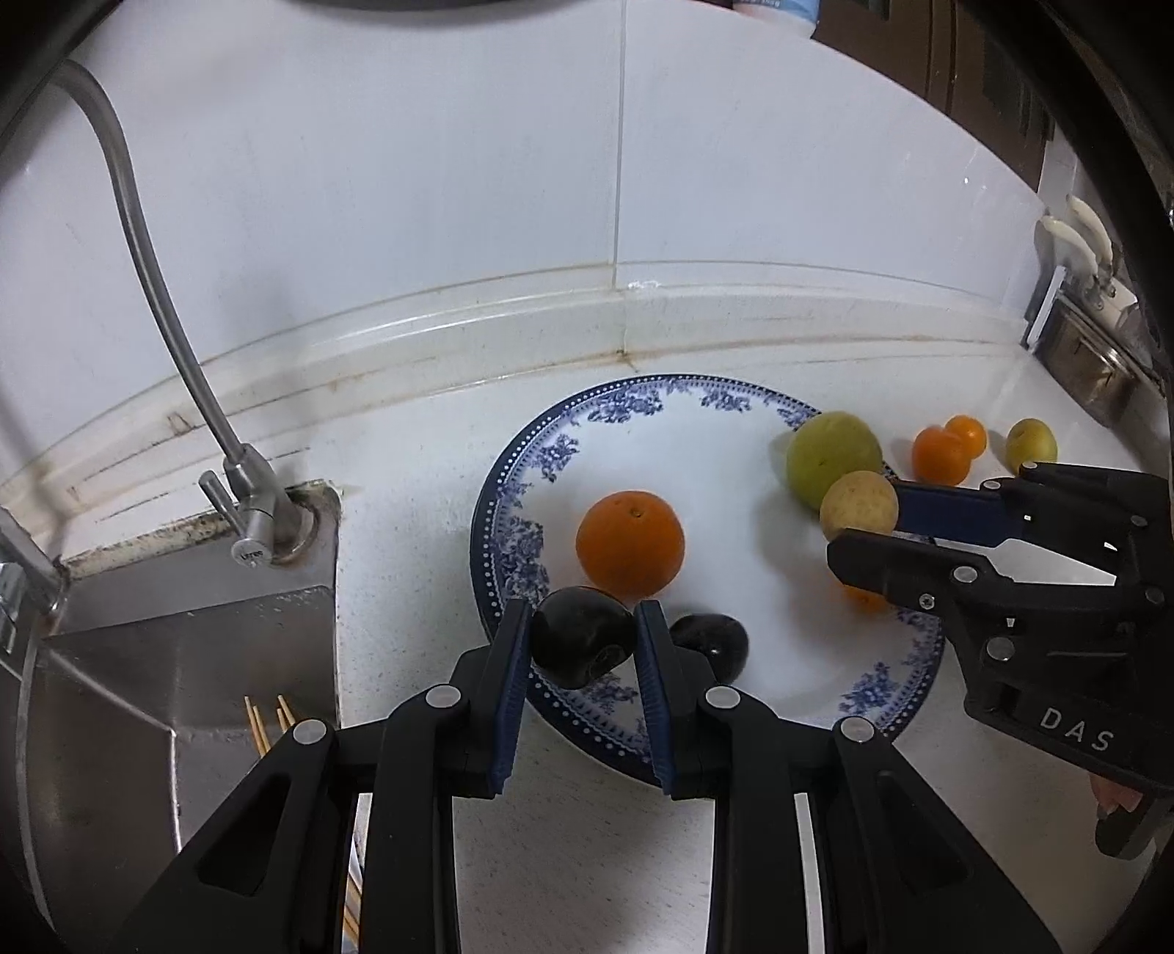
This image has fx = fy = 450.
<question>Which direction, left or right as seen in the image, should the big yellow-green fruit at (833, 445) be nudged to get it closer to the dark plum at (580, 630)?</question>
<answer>left</answer>
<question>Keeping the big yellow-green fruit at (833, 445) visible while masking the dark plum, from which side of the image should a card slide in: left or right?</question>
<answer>left</answer>
